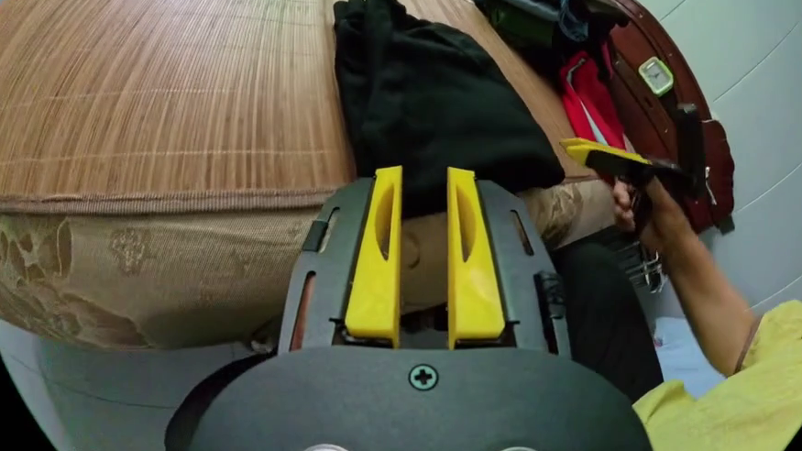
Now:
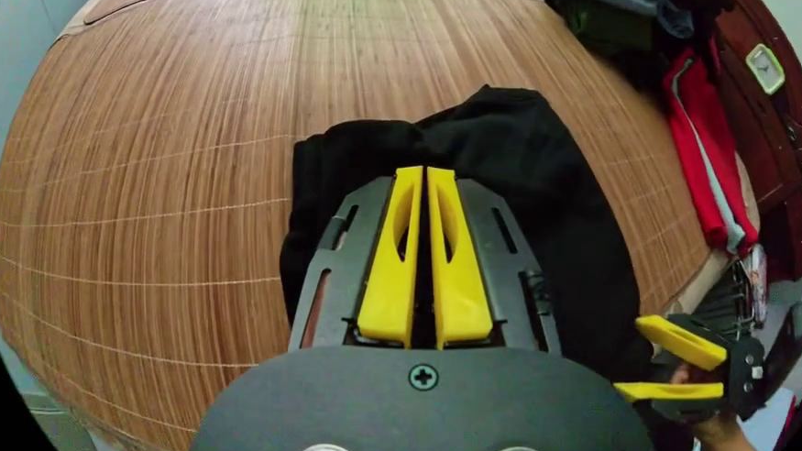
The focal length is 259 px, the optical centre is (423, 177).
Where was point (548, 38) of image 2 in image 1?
[474, 23]
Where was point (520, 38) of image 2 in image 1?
[455, 16]
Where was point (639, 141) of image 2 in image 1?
[535, 94]
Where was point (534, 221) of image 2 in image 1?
[466, 70]
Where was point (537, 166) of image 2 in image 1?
[466, 51]
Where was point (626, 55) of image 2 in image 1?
[532, 49]
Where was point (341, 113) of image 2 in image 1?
hidden
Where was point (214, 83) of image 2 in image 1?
out of view
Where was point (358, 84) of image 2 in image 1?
hidden
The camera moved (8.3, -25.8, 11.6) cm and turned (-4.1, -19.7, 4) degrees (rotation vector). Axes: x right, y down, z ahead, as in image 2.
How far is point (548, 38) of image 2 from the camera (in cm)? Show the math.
Same point in image 1: (474, 23)
Lens distortion: too large to triangulate
Depth by eye ≈ 52.3 cm
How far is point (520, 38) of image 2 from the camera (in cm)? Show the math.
Same point in image 1: (455, 16)
Lens distortion: too large to triangulate
Depth by eye ≈ 48.2 cm
